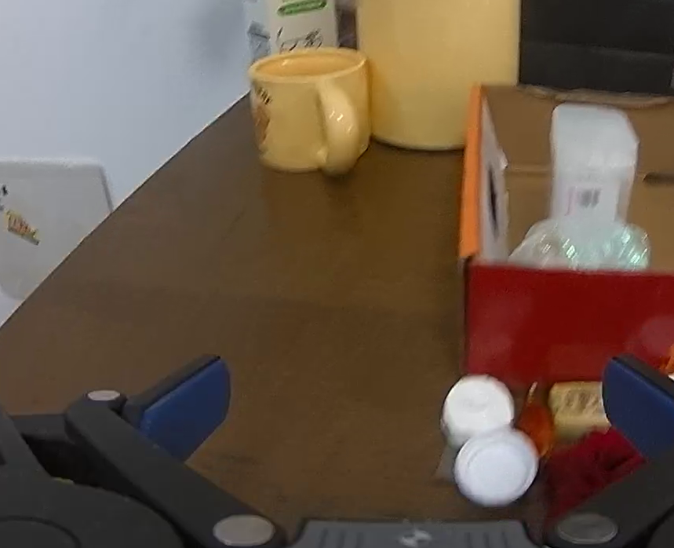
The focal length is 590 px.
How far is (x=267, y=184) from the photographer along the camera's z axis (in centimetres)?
45.1

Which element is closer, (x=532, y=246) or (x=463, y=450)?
(x=463, y=450)

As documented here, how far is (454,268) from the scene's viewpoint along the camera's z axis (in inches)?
13.27

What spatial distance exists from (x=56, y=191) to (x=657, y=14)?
0.98 m

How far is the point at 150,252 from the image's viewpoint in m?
0.38

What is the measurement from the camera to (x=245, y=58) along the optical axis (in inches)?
29.50

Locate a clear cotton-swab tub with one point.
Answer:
(592, 162)

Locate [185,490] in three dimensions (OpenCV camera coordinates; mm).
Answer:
(-21, 29, 73)

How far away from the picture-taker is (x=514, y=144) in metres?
0.41

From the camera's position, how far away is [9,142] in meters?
0.96

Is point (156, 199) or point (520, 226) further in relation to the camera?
point (156, 199)

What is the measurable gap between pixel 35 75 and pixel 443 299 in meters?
0.86

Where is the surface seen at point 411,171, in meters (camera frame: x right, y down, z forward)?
(0.057, -0.079, 0.448)

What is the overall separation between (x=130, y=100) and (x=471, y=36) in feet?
1.98

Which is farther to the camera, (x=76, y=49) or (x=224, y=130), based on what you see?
(x=76, y=49)

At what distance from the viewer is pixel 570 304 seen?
21.1 centimetres

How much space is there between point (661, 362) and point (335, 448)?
14.4cm

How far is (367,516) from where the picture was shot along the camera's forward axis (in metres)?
0.21

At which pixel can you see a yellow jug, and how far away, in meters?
(442, 5), 0.406 meters
